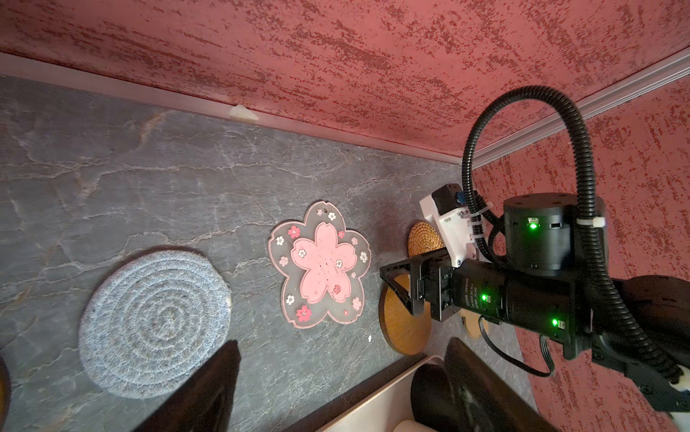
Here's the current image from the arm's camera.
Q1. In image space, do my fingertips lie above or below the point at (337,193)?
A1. below

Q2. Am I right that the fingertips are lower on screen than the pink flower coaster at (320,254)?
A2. yes

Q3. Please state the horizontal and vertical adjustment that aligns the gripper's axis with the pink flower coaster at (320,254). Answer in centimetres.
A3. 2.9 cm to the left / 9.9 cm down

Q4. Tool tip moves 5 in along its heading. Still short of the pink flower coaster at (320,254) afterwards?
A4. yes

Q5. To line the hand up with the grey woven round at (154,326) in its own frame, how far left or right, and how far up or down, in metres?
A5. 0.157 m to the left / 0.081 m down

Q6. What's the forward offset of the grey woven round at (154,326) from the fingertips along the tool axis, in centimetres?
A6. 7.9 cm

